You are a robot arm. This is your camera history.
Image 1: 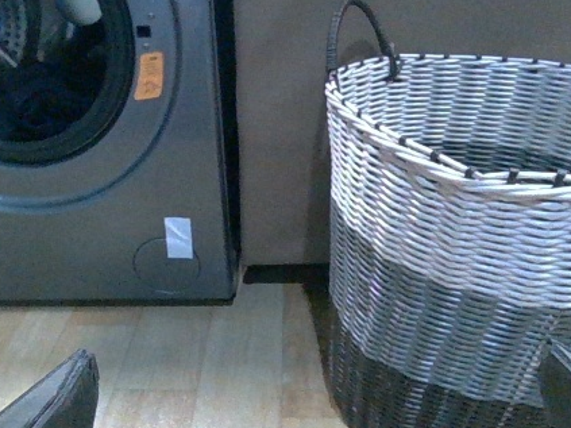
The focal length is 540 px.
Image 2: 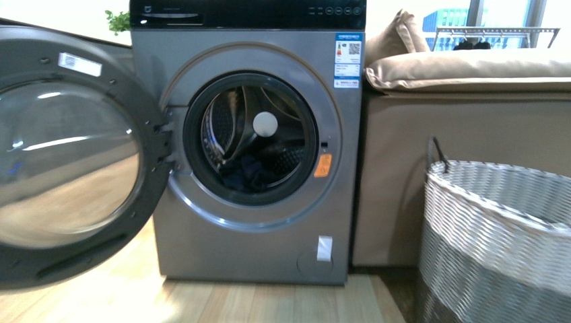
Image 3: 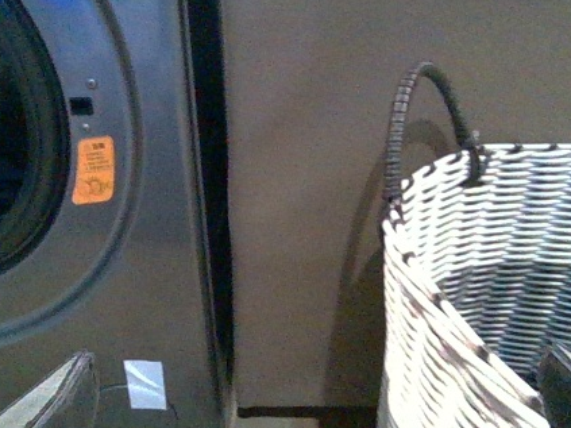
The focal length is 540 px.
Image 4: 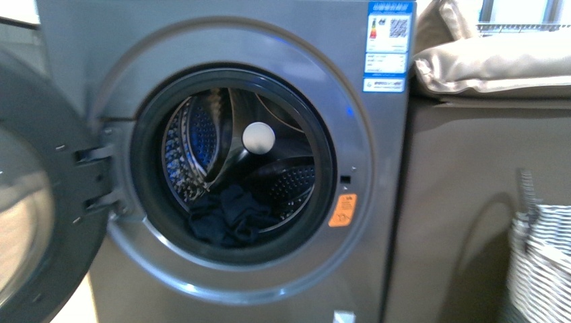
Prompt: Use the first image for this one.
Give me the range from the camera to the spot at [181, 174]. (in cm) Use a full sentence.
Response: The distance from the camera to the spot at [181, 174] comes out to 77.6 cm.

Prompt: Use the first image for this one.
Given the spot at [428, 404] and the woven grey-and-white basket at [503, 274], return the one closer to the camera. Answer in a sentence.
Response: The nearer to the camera, of the spot at [428, 404] and the woven grey-and-white basket at [503, 274], is the woven grey-and-white basket at [503, 274].

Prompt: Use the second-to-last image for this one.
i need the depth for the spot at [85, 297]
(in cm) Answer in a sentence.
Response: Relative to the camera, the spot at [85, 297] sits at a depth of 44.0 cm.

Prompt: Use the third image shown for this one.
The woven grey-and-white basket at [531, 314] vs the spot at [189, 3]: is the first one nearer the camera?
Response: No.

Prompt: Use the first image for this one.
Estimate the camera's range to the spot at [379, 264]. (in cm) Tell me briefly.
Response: The depth of the spot at [379, 264] is 54.6 cm.

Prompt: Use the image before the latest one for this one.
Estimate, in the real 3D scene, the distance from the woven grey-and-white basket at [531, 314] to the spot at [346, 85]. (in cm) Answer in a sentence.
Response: The spot at [346, 85] lies at a distance from the woven grey-and-white basket at [531, 314] of about 27.4 cm.

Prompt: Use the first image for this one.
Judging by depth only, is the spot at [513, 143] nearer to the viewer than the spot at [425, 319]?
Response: No.

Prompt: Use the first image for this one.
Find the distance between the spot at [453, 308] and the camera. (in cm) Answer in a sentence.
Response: Seen from the camera, the spot at [453, 308] lies at a depth of 51.0 cm.

